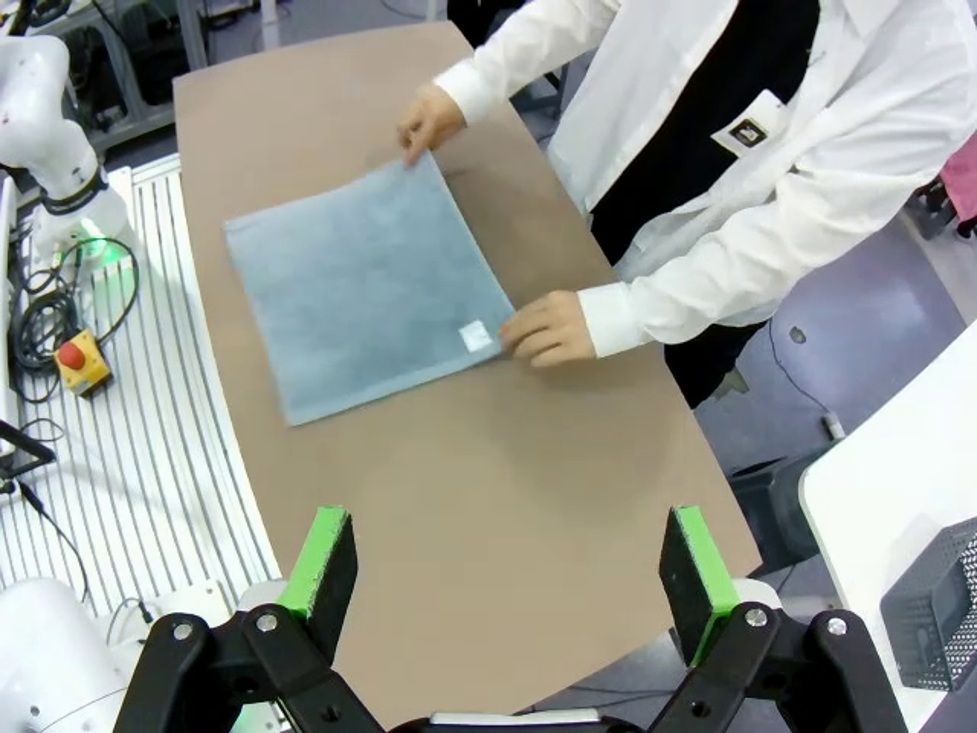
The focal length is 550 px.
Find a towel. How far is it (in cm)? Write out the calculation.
Location: (377, 298)
Opposite edges: (258, 325), (479, 248)
Apparent size = sqrt((479 - 258)^2 + (325 - 248)^2) = 234 px
True size ≈ 33.4 cm
Distance = focal length * true size / apparent size = 550 * 33.4 / 234 = 78.5 cm
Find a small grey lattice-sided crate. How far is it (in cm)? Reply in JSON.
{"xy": [927, 610], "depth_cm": 60.4}
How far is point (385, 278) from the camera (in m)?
0.758
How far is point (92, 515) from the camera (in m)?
0.677
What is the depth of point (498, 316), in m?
0.767
